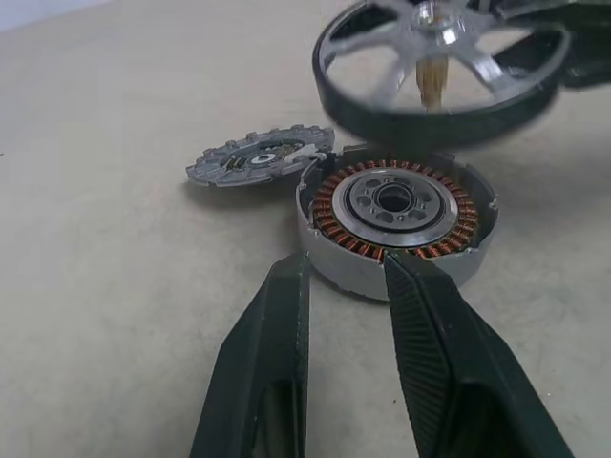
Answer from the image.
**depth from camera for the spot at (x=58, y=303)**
Maybe 16.5cm.

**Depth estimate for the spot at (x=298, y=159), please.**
19.7cm or so.

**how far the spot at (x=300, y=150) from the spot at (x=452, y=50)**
Estimated: 10.2cm.

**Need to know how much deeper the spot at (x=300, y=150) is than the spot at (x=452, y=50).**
Depth difference is 8.7cm.

